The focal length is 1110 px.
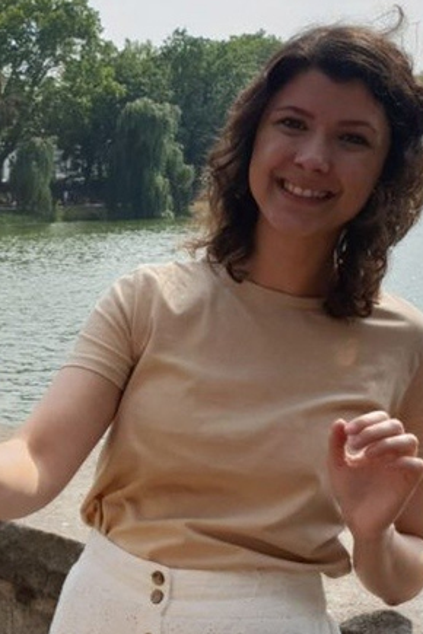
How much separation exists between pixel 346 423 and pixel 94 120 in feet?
202

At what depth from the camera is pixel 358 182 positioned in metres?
1.68

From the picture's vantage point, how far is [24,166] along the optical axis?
2060 inches

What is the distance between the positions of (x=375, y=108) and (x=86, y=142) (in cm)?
5890

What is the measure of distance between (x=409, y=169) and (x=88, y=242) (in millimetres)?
41908

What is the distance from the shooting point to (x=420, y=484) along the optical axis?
1568mm

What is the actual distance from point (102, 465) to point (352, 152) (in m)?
0.60

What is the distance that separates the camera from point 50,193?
5106cm

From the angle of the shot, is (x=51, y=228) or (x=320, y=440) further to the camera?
(x=51, y=228)

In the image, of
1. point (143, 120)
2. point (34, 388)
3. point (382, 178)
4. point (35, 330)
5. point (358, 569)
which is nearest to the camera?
point (358, 569)

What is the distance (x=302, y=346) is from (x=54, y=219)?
5109 centimetres

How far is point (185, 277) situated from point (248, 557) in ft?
1.49

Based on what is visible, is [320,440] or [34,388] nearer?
[320,440]

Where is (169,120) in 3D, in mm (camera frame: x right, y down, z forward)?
(-1753, -8315, 47732)

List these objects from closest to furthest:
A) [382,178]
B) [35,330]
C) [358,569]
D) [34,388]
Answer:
[358,569], [382,178], [34,388], [35,330]

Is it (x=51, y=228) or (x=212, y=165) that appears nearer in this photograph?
(x=212, y=165)

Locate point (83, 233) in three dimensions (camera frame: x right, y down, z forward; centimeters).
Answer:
(-537, -348, 4721)

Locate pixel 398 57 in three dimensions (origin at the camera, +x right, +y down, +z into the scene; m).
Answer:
(0.29, -0.40, 1.73)

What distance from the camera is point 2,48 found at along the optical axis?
69.3 m

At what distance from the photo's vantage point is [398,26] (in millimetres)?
1821

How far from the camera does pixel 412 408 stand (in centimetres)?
161

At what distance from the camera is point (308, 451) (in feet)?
4.81

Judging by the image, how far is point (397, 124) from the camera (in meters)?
1.74
